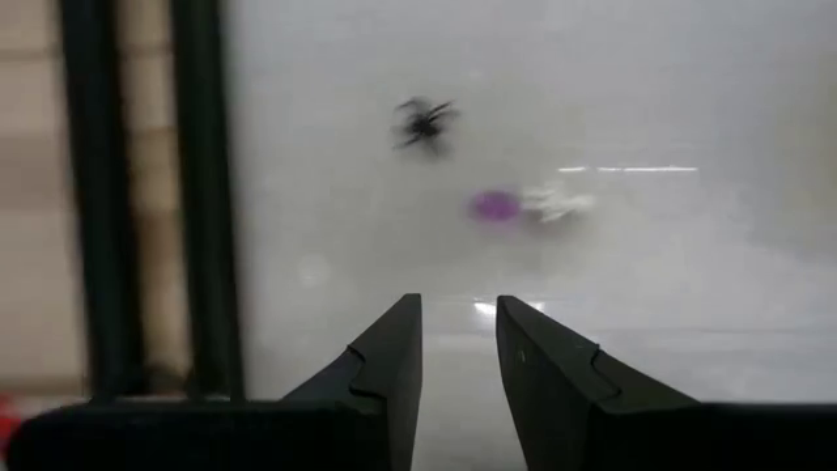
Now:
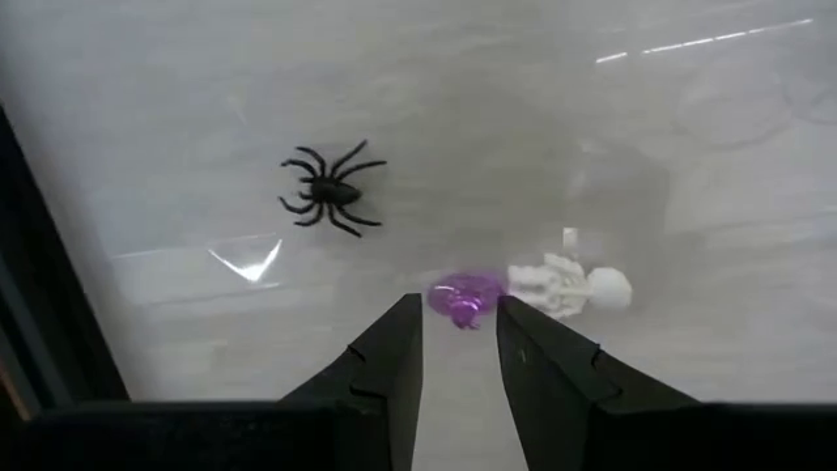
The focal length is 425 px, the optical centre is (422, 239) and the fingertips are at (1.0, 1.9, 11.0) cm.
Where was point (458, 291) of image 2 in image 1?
[489, 200]
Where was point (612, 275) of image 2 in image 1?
[589, 199]
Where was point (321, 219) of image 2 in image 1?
[412, 144]
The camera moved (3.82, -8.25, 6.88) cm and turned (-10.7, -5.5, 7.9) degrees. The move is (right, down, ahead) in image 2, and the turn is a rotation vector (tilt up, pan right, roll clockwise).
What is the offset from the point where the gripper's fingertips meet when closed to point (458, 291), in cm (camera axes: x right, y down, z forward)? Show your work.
In image 1: (489, 200)
Lens distortion: small
Without the rotation = (489, 200) rotated by (10.7, 5.5, -7.9) degrees = (523, 104)
Shift in y = 104 - 291 = -187 px
Pixels from centre = 104 - 239 = -135 px
Depth = (focal length * move down - pixels from centre * move ahead) / shift = (425 * (-8.25) - (-135) * 6.88) / (-187) = (-3506.25 - (-928.8)) / (-187) = -2577.45 / (-187) = 13.8 cm
Right of the camera = (x - centre x) * depth / focal length = (458 - 422) * 13.8 / 425 = 1.2 cm
Down from the camera = (y - centre y) * depth / focal length = (291 - 239) * 13.8 / 425 = 1.7 cm
Offset = (right, down, depth) - fingertips = (1.2, 1.7, 13.8) - (1.0, 1.9, 11.0) = (0.2, -0.2, 2.8) cm
Between the fingers? no
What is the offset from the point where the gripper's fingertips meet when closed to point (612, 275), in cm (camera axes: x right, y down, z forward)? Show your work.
In image 1: (589, 199)
Lens distortion: small
Without the rotation = (589, 199) rotated by (10.7, 5.5, -7.9) degrees = (633, 85)
Shift in y = 85 - 275 = -190 px
Pixels from centre = 85 - 239 = -154 px
Depth = (focal length * move down - pixels from centre * move ahead) / shift = (425 * (-8.25) - (-154) * 6.88) / (-190) = (-3506.25 - (-1059.52)) / (-190) = -2446.73 / (-190) = 12.9 cm
Right of the camera = (x - centre x) * depth / focal length = (612 - 422) * 12.9 / 425 = 5.8 cm
Down from the camera = (y - centre y) * depth / focal length = (275 - 239) * 12.9 / 425 = 1.1 cm
Offset = (right, down, depth) - fingertips = (5.8, 1.1, 12.9) - (1.0, 1.9, 11.0) = (4.8, -0.8, 1.9) cm
Between the fingers? no
